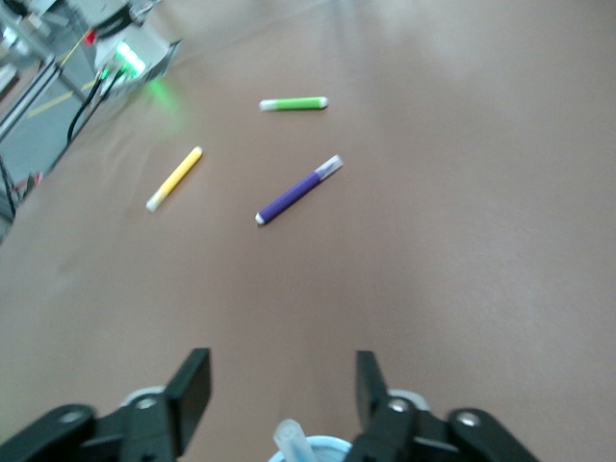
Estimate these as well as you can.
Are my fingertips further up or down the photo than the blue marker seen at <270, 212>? The fingertips are further down in the photo.
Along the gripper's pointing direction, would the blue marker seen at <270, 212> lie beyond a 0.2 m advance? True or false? True.
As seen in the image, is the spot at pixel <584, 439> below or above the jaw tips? In the image, the spot at pixel <584, 439> is below the jaw tips.
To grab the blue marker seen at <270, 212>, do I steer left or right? To grasp the blue marker seen at <270, 212>, the jaws have to slide left.
